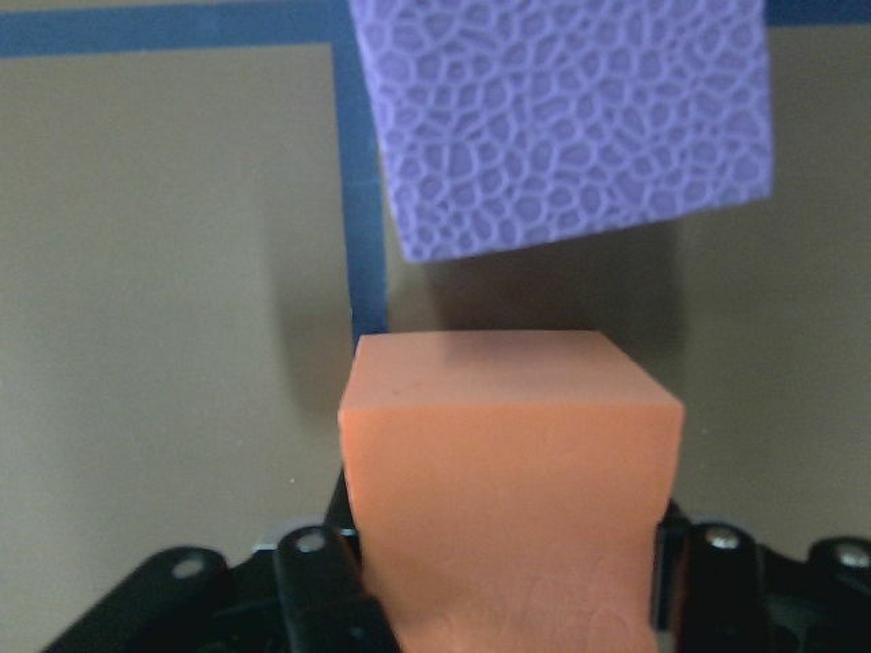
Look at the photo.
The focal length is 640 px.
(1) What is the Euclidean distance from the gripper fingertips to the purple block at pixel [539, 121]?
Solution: Roughly 0.094 m
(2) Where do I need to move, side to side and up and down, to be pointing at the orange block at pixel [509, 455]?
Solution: 0.001 m right and 0.024 m up
